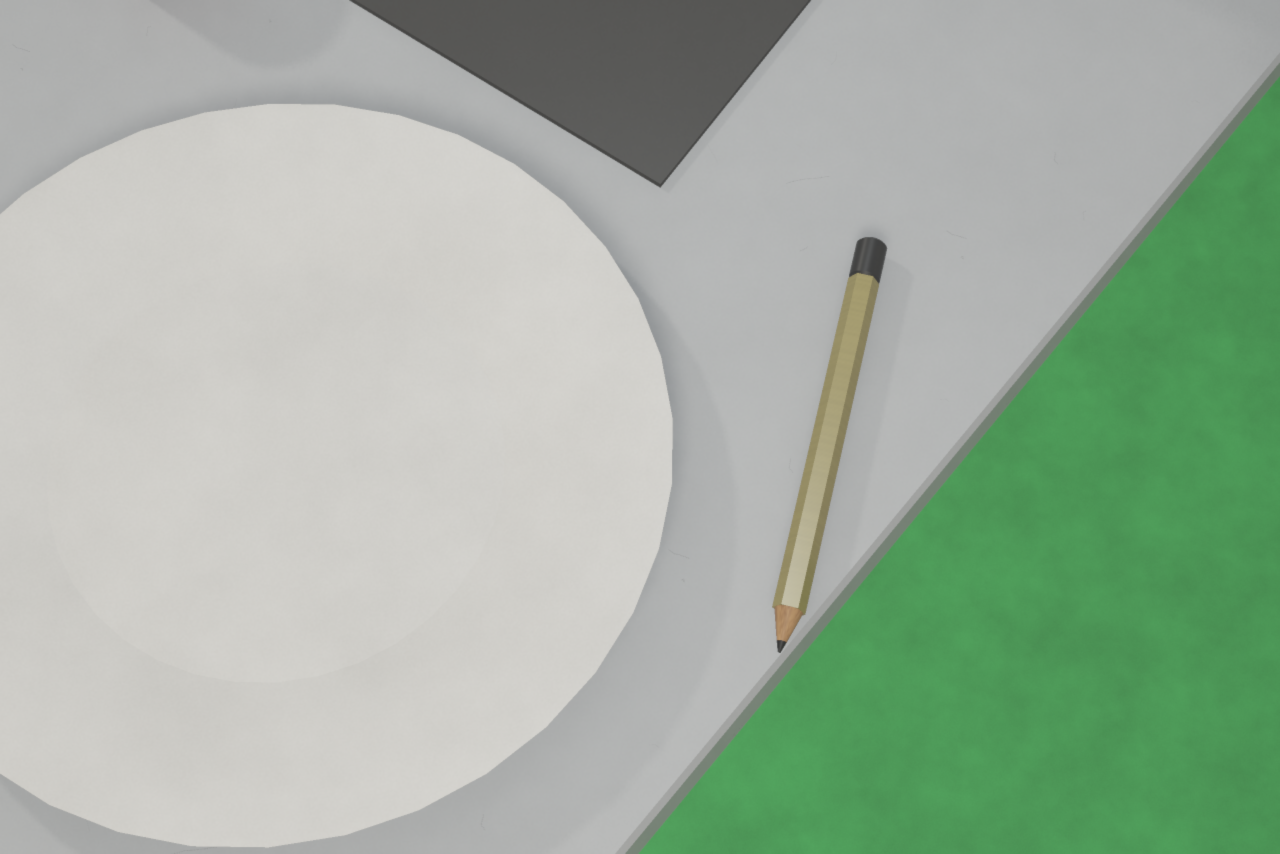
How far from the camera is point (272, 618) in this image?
2.042 ft

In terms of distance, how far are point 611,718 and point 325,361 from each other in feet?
0.502

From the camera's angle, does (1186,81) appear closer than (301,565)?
No

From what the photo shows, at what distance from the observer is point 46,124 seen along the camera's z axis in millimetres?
701

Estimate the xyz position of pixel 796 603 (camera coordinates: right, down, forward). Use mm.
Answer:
(49, 55, 619)

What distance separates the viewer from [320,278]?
67.2 centimetres

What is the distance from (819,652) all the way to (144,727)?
1.019 meters

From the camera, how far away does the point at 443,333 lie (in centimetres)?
66.4

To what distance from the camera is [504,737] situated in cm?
59.3

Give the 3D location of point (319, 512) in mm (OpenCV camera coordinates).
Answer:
(-102, 27, 637)

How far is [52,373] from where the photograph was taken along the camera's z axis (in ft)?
2.146

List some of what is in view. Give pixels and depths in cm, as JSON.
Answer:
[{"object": "pencil", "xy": [827, 438], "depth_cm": 64.2}]

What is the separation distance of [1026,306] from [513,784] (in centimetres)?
23.5

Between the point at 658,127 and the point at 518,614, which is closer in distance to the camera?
the point at 518,614

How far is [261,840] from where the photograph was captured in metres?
0.579

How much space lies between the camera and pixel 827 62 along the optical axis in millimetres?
713

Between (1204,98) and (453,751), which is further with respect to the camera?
(1204,98)

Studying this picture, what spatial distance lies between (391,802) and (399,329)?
6.42 inches
